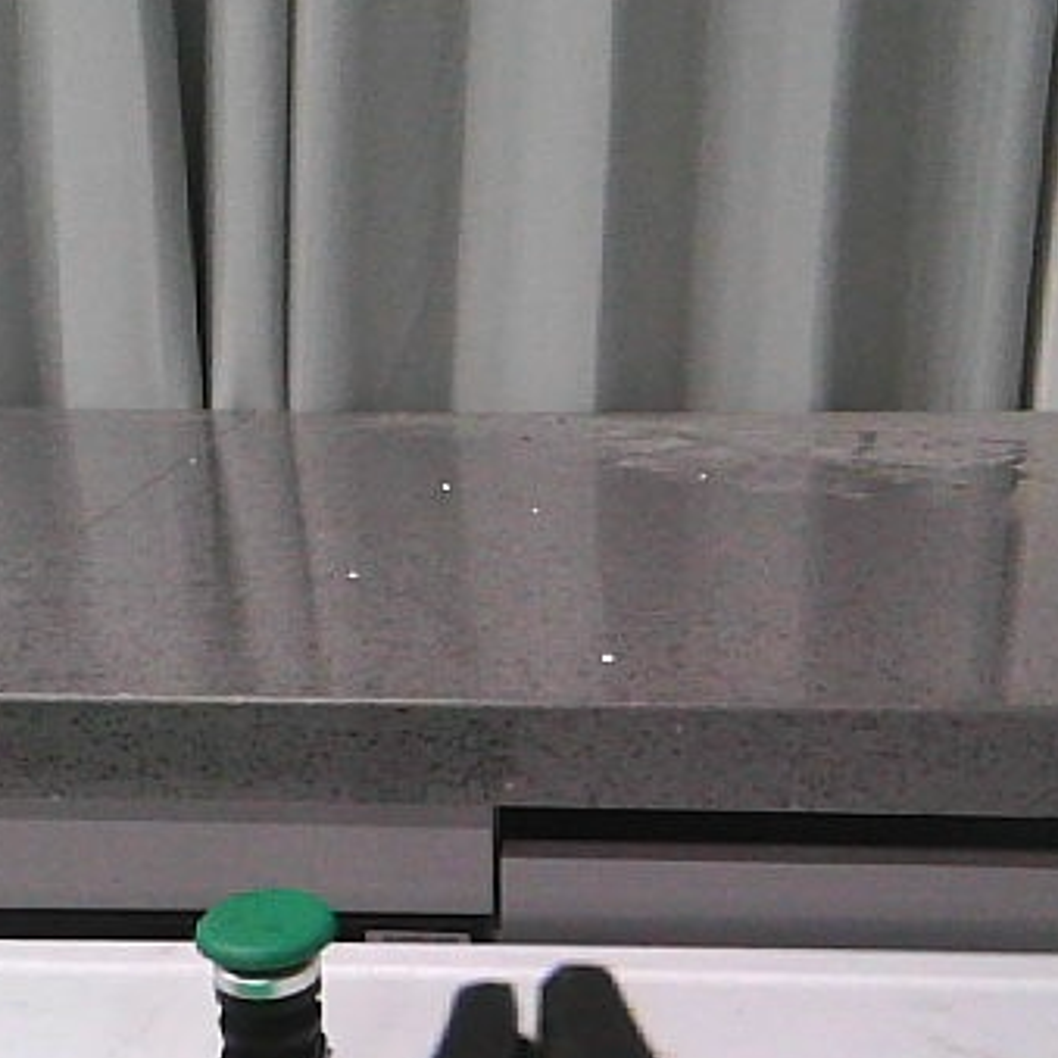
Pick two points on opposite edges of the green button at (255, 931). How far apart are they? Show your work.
True size: about 3.8 cm
Opposite edges: (198, 931), (335, 931)
Apparent size = 335 - 198 = 137 px
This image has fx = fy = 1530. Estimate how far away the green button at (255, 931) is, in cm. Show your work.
Depth = focal length * true size / apparent size = 1530 * 3.8 / 137 = 42.4 cm
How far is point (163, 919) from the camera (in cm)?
58.4
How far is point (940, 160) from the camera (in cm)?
107.4
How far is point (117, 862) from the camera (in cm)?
57.8
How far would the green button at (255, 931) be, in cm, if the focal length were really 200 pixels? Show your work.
Depth = focal length * true size / apparent size = 200 * 3.8 / 137 = 5.5 cm
